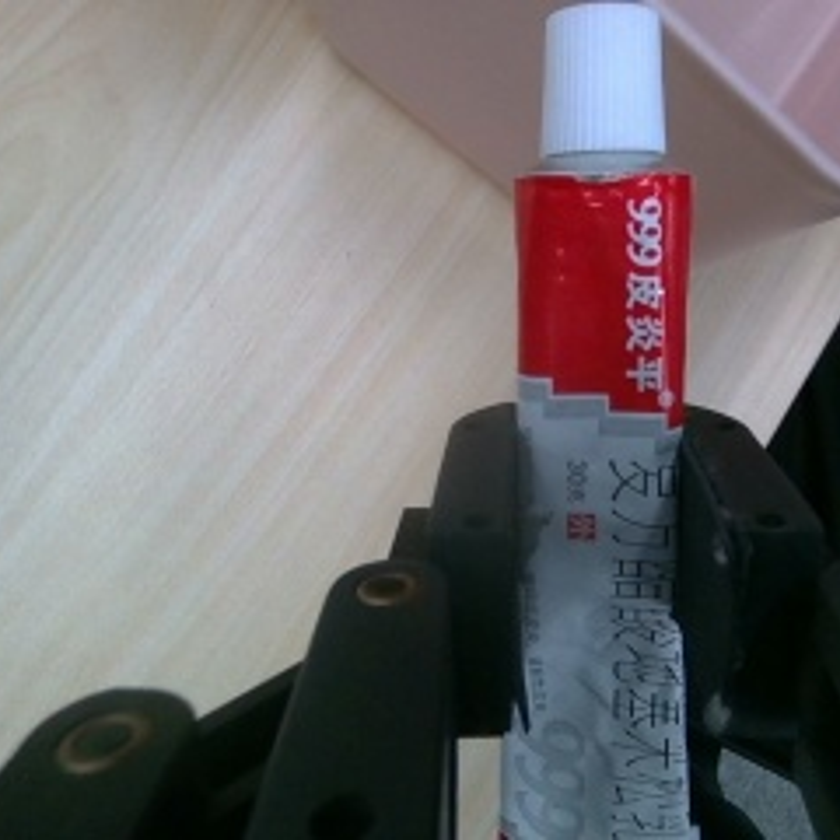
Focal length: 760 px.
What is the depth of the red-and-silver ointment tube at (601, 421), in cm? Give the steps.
Physical size ≈ 2.0 cm
Opposite edges: (519, 421), (680, 421)
Size in the image = 680 − 519 = 161 px
Depth = focal length × physical size ÷ size in the image = 760 × 2.0 ÷ 161 = 9.4 cm
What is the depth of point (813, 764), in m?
0.071
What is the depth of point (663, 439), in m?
0.093
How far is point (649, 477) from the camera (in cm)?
9.4
